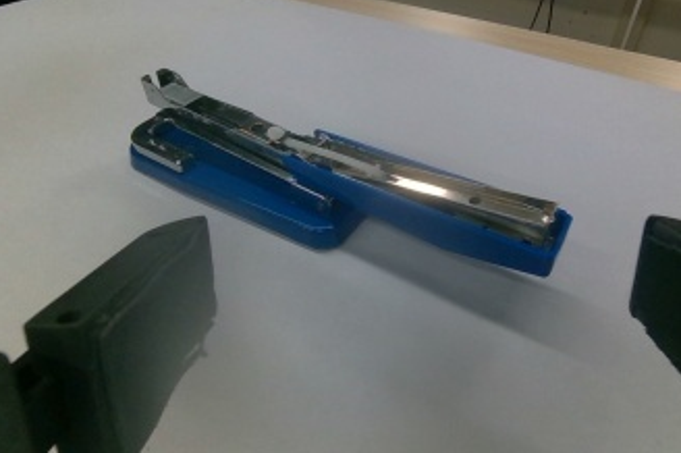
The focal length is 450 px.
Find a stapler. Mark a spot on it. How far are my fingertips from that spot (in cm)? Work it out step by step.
Where the fingertips would meet: pixel (417, 229), depth: about 11.2 cm
Stapler: pixel (300, 183), depth: about 19.3 cm
Ahead = object depth - fingertip depth = 19.3 - 11.2 = 8.1 cm
Right of the fingertips: about -4.4 cm
Down from the fingertips: about -1.5 cm
Straight-line distance = sqrt(ahead^2 + right^2 + down^2) = sqrt(8.1^2 + (-4.4)^2 + (-1.5)^2) = 9.3 cm
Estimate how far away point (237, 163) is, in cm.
20.7
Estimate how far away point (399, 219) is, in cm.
17.2
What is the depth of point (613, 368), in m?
0.15
